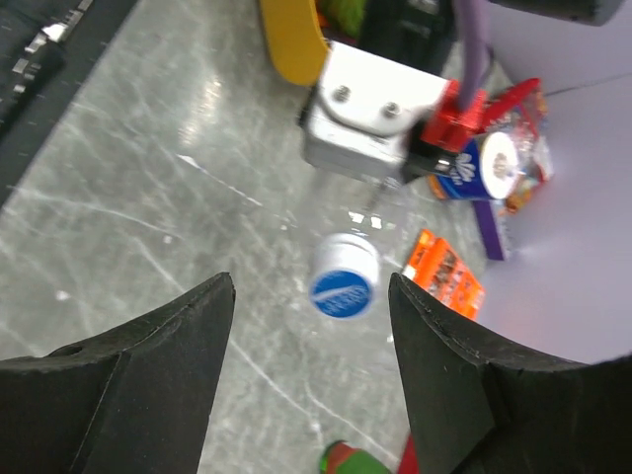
1. Please estimate how far the yellow basket at column 297, row 44 lies ahead of the gripper tips along its pointing axis. [cm] Answer in JSON.
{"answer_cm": 33.1}
2. Estimate how far the cap at column 346, row 264 sits to the left or right of the gripper tips. [cm] Answer in JSON. Use signs: + is right.
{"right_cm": 1.4}
3. can u tell if the yellow basket at column 297, row 44 is left or right of gripper
Answer in JSON.
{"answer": "left"}
